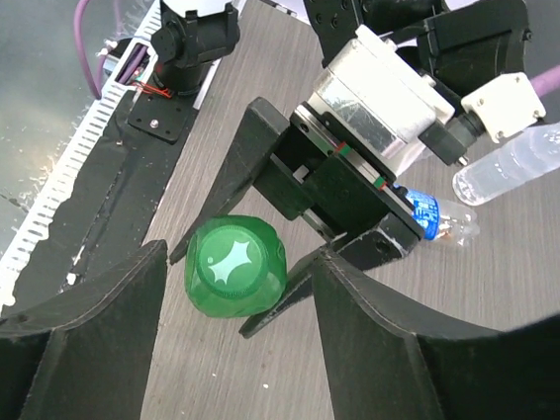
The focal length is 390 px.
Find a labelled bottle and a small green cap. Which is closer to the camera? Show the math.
Labelled bottle: pixel (448, 221), depth ≈ 56.0 cm
Small green cap: pixel (231, 256), depth ≈ 15.7 cm
Compare the depths: 15.7 < 56.0
Answer: small green cap
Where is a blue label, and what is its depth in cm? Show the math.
Location: (426, 206)
Edge pixels: (420, 191), (434, 239)
Size in pixels = √((434 - 420)² + (239 - 191)²) = 50 px
Actual size ≈ 7.1 cm
Depth = focal length × actual size / size in pixels = 390 × 7.1 / 50 = 55.4 cm
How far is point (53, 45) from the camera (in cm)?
51.4
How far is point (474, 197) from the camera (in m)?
0.626
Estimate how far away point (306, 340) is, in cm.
47.4
